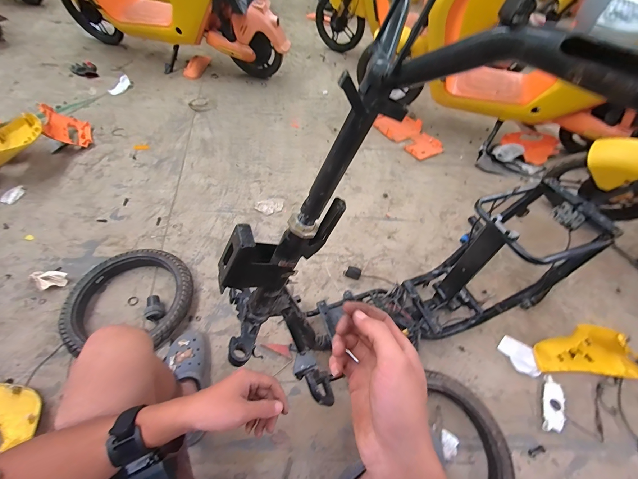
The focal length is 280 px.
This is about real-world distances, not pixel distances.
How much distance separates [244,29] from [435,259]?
1.523 meters

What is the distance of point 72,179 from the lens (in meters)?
1.090

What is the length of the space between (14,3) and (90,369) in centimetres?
254.5

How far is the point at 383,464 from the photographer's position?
0.700 feet

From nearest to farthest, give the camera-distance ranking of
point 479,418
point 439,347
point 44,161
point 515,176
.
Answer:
point 479,418 < point 439,347 < point 44,161 < point 515,176

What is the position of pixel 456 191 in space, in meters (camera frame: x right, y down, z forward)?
(0.632, -0.220, 1.302)

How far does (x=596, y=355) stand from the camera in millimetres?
885

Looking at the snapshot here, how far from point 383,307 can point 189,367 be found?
0.593 m

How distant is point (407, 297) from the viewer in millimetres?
911

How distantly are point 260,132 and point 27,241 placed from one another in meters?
1.046

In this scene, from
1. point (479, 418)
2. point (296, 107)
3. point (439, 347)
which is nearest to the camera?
point (479, 418)

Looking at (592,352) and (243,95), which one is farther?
(243,95)

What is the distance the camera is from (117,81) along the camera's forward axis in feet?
4.817

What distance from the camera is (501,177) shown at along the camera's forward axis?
1397 millimetres

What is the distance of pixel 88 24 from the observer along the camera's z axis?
1597mm

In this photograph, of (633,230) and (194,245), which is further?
(633,230)

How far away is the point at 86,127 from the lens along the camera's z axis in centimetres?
125.8

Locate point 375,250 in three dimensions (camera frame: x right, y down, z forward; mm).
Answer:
(217, 42, 1089)

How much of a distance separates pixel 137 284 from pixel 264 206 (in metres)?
0.531

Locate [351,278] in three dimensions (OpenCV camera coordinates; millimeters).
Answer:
(116, 138, 1001)

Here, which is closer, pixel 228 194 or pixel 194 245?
pixel 194 245

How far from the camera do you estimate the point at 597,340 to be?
841 mm

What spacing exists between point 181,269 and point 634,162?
60.08 inches
